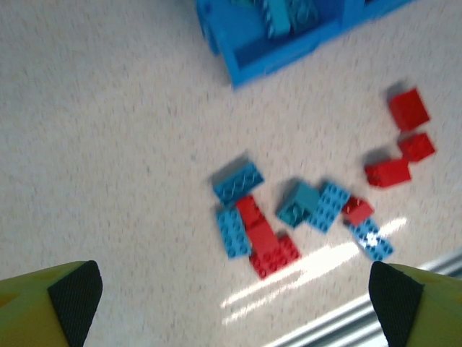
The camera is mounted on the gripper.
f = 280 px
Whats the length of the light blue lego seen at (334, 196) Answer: 61 millimetres
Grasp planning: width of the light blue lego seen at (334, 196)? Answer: 30 millimetres
